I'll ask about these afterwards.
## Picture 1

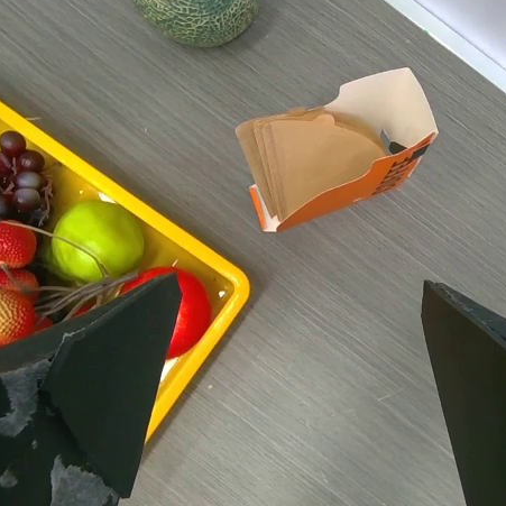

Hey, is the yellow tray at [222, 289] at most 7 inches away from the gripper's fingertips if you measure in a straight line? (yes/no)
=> no
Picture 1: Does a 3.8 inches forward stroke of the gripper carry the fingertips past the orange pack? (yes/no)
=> no
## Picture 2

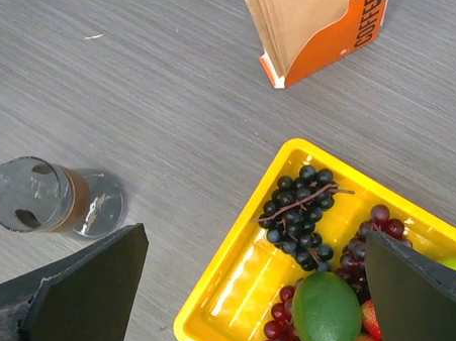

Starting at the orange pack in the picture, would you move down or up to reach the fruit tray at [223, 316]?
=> down
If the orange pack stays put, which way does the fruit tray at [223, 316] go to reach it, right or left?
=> right
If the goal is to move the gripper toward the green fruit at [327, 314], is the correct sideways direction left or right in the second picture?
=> right
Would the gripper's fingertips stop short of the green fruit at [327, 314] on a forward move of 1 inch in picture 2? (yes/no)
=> yes
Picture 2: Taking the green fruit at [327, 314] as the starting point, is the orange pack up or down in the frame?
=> up
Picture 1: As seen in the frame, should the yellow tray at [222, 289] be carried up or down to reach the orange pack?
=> up
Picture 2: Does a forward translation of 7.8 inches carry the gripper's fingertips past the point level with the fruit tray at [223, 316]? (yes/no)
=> yes
